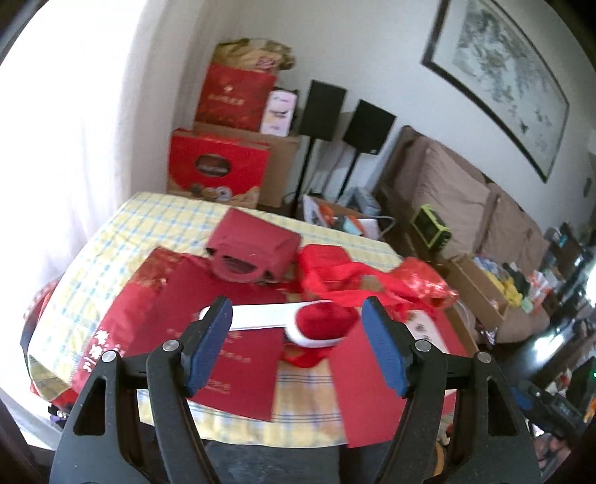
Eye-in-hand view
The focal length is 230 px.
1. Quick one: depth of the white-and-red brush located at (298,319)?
24.0 cm.
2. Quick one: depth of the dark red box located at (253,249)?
28.0 cm.
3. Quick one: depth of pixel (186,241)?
32.8 cm.
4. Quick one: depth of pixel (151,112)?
36.3 cm.
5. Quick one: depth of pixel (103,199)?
31.6 cm.
